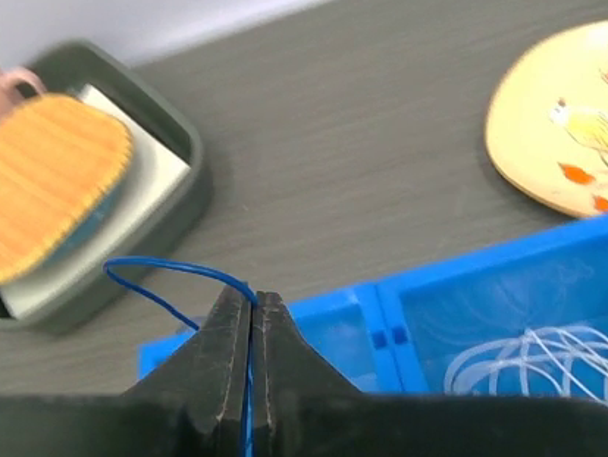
By my estimate, the point at (560, 357) is 38 centimeters from the camera.
The nearer to the camera, of the point at (174, 343) and the point at (604, 174), is the point at (174, 343).
The point at (77, 403) has a depth from the camera of 3 centimeters.
The range from the camera to the point at (251, 221) is 52 centimeters.
Measured from the camera, the point at (536, 434) is 3 centimeters away.
The estimated depth of the point at (513, 60) from the camera is 53 centimeters.
